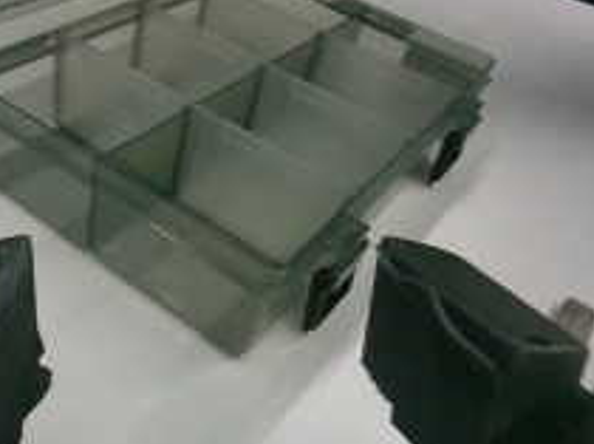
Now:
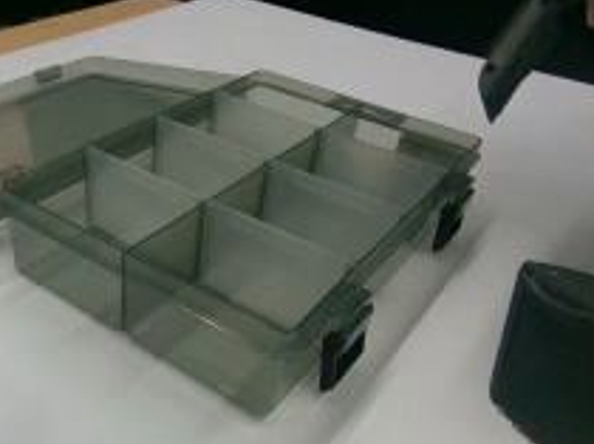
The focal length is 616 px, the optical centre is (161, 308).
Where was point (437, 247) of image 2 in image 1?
[433, 177]
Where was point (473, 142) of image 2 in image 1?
[486, 63]
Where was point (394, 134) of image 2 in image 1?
[400, 45]
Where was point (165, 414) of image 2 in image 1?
[132, 345]
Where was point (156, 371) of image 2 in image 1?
[125, 297]
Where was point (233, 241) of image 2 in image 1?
[219, 155]
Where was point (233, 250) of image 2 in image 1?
[218, 165]
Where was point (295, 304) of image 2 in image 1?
[287, 234]
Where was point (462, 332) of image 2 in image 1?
hidden
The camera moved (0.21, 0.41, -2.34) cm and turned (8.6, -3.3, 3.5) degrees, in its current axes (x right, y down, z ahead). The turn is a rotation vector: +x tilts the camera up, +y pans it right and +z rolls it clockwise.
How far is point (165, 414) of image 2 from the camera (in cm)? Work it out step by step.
Same point in image 1: (132, 345)
Lens distortion: small
Without the rotation = (132, 345) rotated by (-8.6, 3.3, -3.5) degrees = (173, 440)
Shift in y = 440 - 414 = 26 px
Pixels from centre = 440 - 308 = 132 px
Depth = (focal length * move down - pixels from centre * move ahead) / shift = (616 * 0.41 - 132 * (-2.34)) / 26 = (252.56 - (-308.88)) / 26 = 561.44 / 26 = 21.6 cm
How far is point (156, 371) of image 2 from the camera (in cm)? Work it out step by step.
Same point in image 1: (125, 297)
Lens distortion: small
Without the rotation = (125, 297) rotated by (-8.6, 3.3, -3.5) degrees = (163, 391)
Shift in y = 391 - 371 = 20 px
Pixels from centre = 391 - 308 = 83 px
Depth = (focal length * move down - pixels from centre * move ahead) / shift = (616 * 0.41 - 83 * (-2.34)) / 20 = (252.56 - (-194.22)) / 20 = 446.78 / 20 = 22.3 cm
